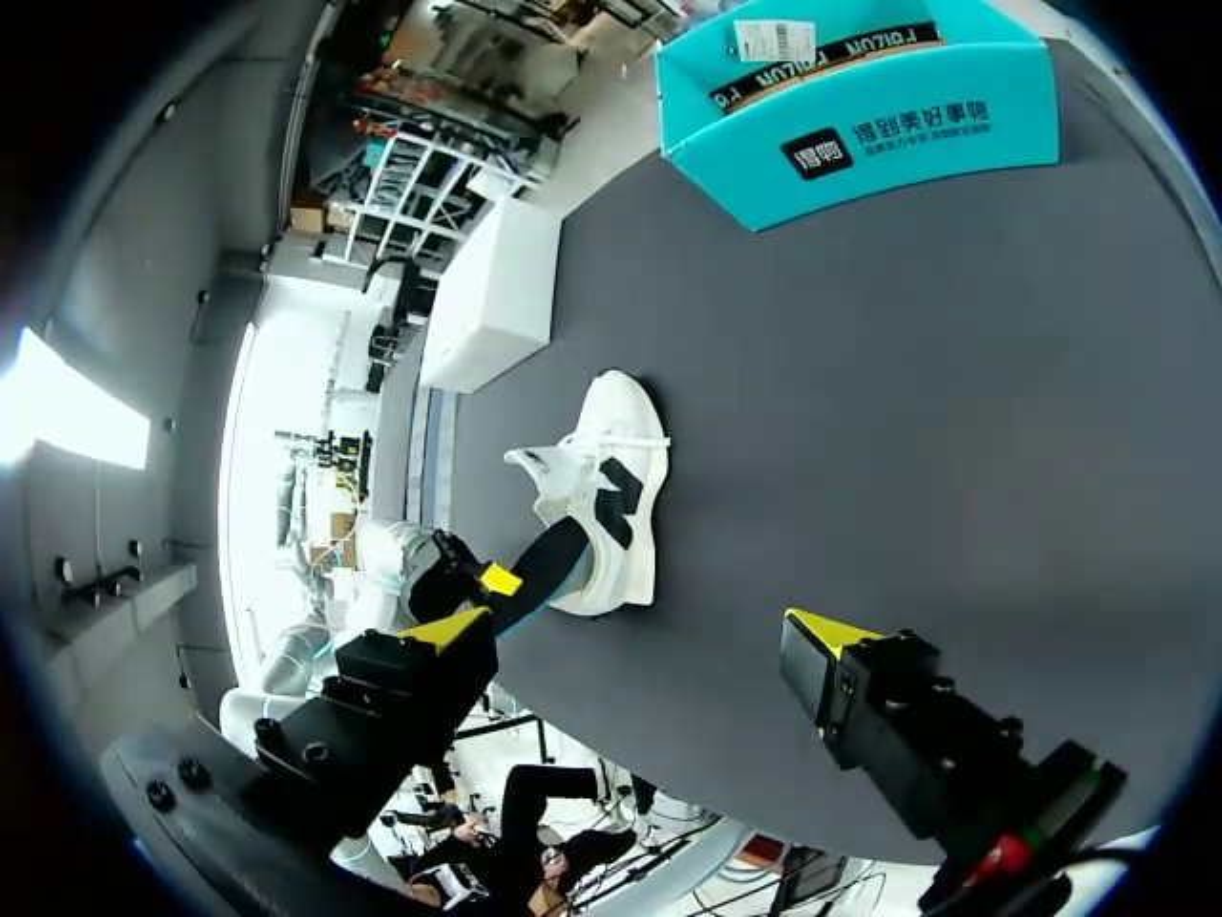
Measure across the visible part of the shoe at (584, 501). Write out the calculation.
Physical size ≈ 14.7 cm
Endpoints: (539, 516), (665, 476)
Apparent size = √((665 − 539)² + (516 − 476)²) = 132 px
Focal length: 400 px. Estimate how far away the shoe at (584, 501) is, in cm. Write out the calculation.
Distance from the camera = focal length × physical size ÷ apparent size = 400 × 14.7 ÷ 132 = 44.5 cm
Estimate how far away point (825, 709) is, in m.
0.07
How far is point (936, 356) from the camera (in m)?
0.26
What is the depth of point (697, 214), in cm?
45.7
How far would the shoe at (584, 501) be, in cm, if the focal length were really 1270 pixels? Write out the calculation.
Distance from the camera = focal length × physical size ÷ apparent size = 1270 × 14.7 ÷ 132 = 141.4 cm
